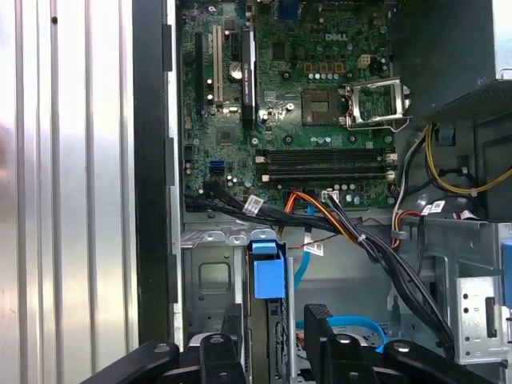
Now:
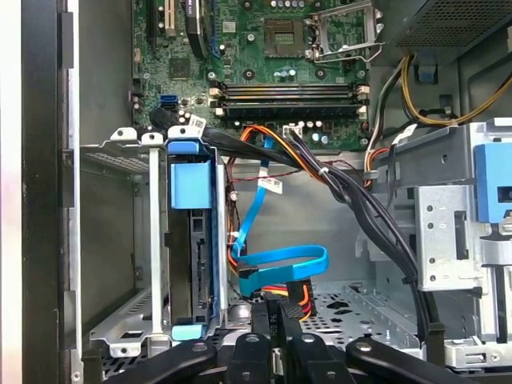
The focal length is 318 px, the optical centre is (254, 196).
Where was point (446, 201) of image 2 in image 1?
[478, 289]
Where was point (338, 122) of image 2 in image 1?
[368, 183]
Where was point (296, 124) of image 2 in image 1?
[333, 189]
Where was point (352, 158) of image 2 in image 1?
[379, 213]
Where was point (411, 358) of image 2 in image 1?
on the gripper
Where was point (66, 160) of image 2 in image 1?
[171, 263]
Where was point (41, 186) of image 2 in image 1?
[153, 289]
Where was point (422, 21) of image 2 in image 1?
[449, 108]
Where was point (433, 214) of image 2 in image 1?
[468, 301]
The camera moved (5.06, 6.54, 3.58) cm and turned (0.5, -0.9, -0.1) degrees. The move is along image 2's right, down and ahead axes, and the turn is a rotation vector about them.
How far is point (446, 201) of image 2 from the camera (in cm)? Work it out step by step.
Same point in image 1: (478, 289)
Lens distortion: small
With the camera's turn undone = (478, 289) rotated by (-0.5, 0.9, 0.1) degrees = (486, 293)
Parallax in y = 293 − 201 = 92 px
Pixels from centre = 293 − 196 = 97 px
Depth = (focal length × move down − pixels from centre × move ahead) / parallax = (318 × 6.54 − 97 × 3.58) / 92 = (2079.72 − 347.26) / 92 = 1732.46 / 92 = 18.8 cm
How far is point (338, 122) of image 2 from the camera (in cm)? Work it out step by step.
Same point in image 1: (368, 183)
Lens distortion: small
With the camera's turn undone = (368, 183) rotated by (-0.5, 0.9, 0.1) degrees = (374, 186)
Parallax in y = 186 − 122 = 64 px
Pixels from centre = 186 − 196 = -10 px
Depth = (focal length × move down − pixels from centre × move ahead) / parallax = (318 × 6.54 − (-10) × 3.58) / 64 = (2079.72 − (-35.8)) / 64 = 2115.52 / 64 = 33.1 cm
